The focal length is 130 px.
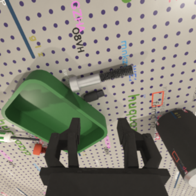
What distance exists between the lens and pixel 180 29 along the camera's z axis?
18.8 cm

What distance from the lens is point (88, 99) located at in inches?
9.08

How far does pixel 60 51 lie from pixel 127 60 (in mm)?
101

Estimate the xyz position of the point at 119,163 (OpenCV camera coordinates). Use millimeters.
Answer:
(60, 184, 381)

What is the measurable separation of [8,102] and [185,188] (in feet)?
2.023

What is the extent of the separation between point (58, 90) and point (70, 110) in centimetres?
6.4

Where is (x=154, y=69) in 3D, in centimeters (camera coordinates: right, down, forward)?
(8.8, -4.5, 21.9)

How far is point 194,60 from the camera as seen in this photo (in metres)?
0.215

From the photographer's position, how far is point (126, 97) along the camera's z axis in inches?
9.73

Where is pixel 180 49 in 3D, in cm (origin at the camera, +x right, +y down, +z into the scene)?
(11.8, -7.0, 20.4)

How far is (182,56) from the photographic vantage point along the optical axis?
21.1 cm

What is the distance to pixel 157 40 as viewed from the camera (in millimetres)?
193

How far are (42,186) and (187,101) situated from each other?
0.501 meters

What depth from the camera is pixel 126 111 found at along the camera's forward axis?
0.878 feet

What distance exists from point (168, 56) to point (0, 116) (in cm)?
32.1

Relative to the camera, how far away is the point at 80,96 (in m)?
0.239

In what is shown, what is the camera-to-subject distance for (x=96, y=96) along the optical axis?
22.8cm

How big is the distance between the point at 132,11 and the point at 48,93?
17.2 cm
